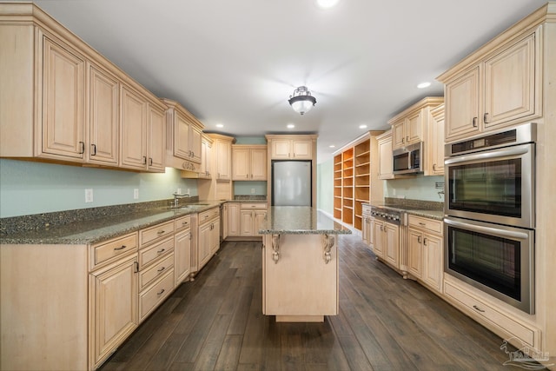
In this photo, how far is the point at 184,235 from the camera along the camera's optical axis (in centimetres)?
271

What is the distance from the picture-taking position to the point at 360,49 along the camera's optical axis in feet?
6.61

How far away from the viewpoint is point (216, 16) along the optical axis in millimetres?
1626

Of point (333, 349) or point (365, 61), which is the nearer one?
point (333, 349)

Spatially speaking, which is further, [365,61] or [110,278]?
[365,61]

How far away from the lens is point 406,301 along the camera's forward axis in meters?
2.39

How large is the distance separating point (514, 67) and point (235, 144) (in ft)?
14.9

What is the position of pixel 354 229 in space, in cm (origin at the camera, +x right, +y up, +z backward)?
(214, -123, -603)

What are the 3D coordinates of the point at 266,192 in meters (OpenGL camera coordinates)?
(-0.29, -0.17, -5.38)

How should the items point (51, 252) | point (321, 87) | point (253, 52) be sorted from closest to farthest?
1. point (51, 252)
2. point (253, 52)
3. point (321, 87)

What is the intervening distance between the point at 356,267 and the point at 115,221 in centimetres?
319

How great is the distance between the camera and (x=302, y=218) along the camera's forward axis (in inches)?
86.4

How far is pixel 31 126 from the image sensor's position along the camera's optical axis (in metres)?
1.31

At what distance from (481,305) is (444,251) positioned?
0.53 meters

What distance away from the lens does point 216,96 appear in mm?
3012

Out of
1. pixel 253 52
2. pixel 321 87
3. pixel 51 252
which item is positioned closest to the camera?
pixel 51 252

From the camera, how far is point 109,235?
1.46m

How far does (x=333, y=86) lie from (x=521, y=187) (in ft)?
6.62

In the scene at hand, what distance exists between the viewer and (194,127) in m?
3.66

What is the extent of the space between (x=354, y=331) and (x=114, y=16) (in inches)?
124

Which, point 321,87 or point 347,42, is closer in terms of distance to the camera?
point 347,42

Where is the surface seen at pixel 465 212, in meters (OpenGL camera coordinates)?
(1.76, -0.25, -2.04)

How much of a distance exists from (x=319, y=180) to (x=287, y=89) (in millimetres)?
8209
